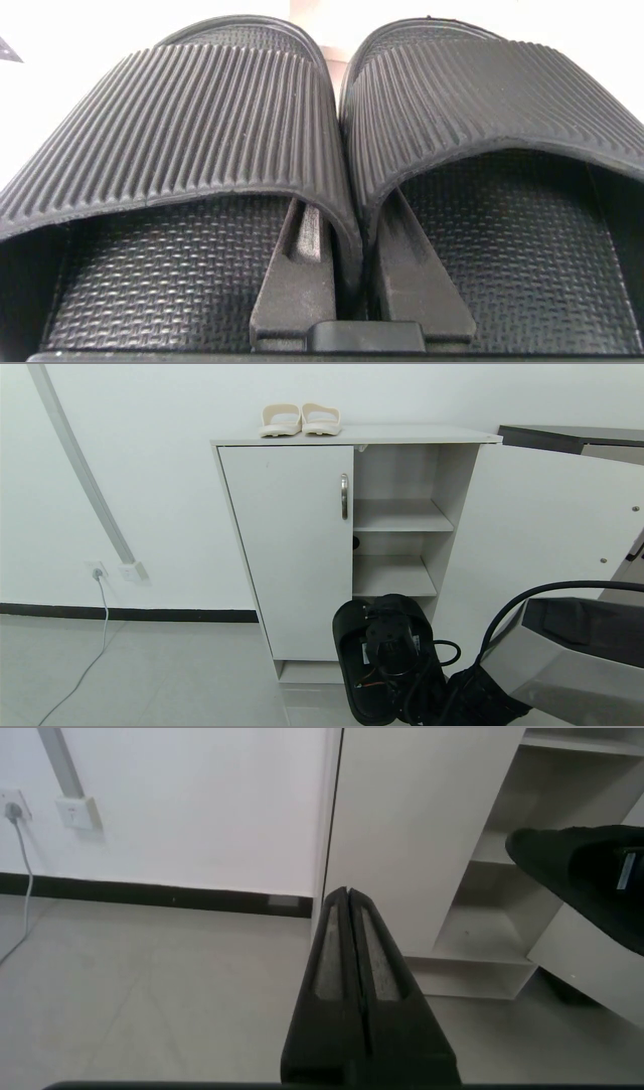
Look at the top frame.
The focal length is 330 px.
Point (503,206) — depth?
Roughly 133 millimetres.
